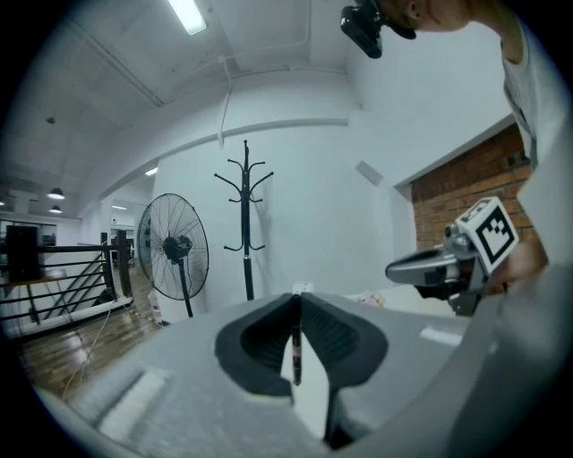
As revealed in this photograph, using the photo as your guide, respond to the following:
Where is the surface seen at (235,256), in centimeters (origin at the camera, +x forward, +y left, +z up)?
(102.2, 44.1, -21.4)

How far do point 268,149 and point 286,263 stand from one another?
3.119 feet

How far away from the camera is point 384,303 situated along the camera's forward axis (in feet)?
1.640

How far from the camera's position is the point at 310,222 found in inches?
39.08

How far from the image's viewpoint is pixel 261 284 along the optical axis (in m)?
1.003

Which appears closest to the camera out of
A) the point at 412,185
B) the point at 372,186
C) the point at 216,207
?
the point at 412,185

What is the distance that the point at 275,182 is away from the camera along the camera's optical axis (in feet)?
3.378

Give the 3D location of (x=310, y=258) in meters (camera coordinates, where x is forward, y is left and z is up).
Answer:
(0.981, -0.145, -0.212)

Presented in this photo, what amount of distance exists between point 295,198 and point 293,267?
20.77 inches

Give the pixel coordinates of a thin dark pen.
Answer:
(295, 347)

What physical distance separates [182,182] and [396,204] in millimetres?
1878

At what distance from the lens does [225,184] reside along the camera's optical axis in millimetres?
1061

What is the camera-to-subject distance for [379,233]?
942 millimetres

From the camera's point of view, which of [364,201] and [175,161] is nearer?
[364,201]

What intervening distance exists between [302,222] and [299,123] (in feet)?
2.936

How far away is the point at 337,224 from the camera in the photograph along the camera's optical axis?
0.975 m

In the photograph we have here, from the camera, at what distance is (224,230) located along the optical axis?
3.413 feet

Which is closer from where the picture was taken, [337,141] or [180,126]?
[337,141]
